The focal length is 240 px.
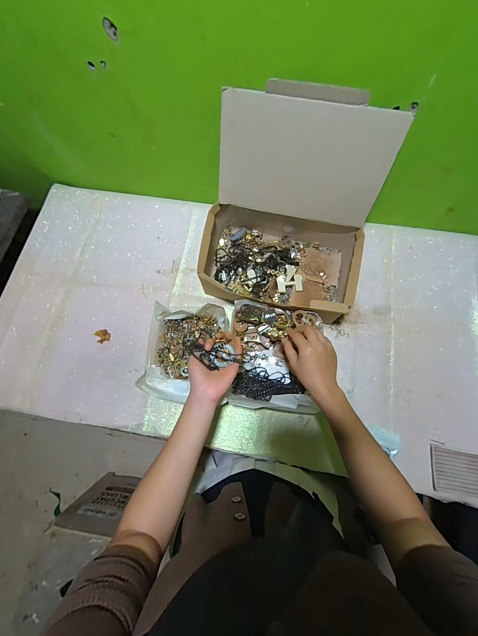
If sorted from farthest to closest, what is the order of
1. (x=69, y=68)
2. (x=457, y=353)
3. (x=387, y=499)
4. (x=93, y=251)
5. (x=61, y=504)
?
(x=61, y=504) > (x=93, y=251) > (x=457, y=353) > (x=69, y=68) > (x=387, y=499)

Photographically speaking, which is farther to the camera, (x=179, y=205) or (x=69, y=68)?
(x=179, y=205)

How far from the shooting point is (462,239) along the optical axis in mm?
592

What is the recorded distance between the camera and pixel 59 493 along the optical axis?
1.108 metres

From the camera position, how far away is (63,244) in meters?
0.639

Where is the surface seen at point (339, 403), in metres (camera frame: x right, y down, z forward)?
(0.158, 0.135, 0.382)

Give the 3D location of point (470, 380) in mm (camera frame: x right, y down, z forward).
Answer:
(489, 133, 512)

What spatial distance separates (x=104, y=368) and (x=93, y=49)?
22.85 inches

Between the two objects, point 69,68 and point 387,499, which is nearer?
point 387,499

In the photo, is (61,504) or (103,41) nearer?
(103,41)

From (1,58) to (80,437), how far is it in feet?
4.318

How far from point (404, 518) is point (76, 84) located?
33.63 inches

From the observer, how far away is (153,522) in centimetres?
31.3

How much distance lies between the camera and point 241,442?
0.509 metres

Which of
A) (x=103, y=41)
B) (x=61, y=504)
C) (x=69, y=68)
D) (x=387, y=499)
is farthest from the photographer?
(x=61, y=504)

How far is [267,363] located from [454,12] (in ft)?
1.891

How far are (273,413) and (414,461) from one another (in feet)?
0.945

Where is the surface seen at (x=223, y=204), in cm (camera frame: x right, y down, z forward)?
(-3.4, -25.5, 54.1)

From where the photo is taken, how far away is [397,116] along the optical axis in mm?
377

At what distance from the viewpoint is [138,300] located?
1.983ft

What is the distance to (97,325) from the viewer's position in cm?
59.1

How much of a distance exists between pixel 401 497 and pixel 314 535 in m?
0.138

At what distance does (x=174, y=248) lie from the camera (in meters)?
0.640
